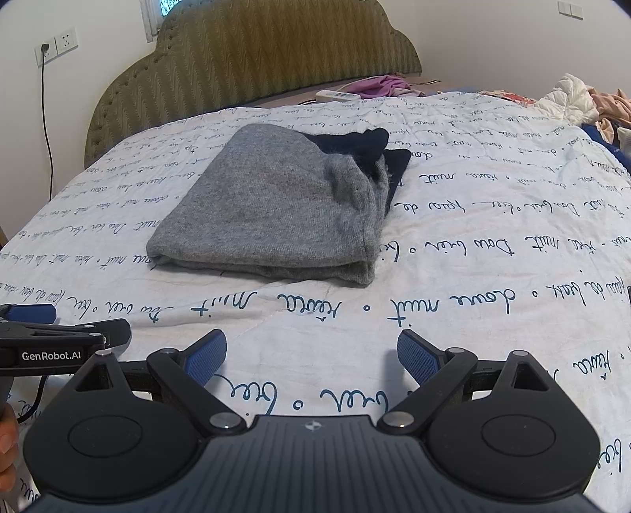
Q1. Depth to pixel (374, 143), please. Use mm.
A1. about 312 mm

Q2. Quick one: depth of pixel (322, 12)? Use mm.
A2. about 1079 mm

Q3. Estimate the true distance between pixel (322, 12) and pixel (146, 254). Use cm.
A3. about 152.6 cm

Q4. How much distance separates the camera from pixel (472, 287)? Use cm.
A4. about 18.8 cm

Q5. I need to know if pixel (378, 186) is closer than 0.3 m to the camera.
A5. yes

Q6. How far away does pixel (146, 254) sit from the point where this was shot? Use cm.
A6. about 24.3 cm

